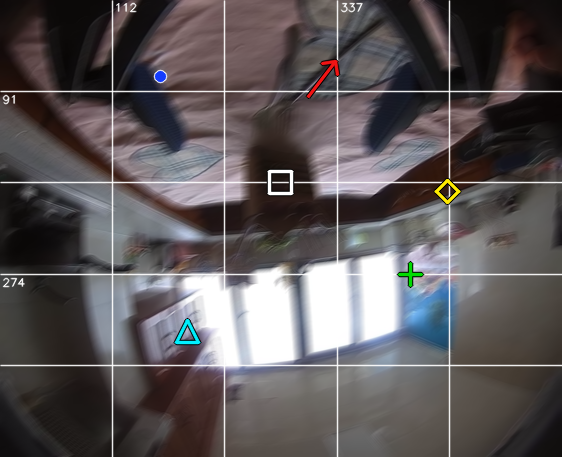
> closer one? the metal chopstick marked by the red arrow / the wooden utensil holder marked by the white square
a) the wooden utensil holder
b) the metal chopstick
b
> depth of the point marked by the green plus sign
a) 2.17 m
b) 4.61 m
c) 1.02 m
a
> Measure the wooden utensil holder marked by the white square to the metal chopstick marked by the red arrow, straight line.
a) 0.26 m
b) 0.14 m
a
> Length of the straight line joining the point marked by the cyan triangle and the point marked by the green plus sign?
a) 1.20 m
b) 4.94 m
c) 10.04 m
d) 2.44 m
d
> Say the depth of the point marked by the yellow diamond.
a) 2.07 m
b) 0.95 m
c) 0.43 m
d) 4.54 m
b
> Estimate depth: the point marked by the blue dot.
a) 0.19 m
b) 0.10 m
a
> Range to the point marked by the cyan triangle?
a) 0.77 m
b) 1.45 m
b
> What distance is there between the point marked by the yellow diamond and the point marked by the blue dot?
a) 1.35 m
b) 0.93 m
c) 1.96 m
a
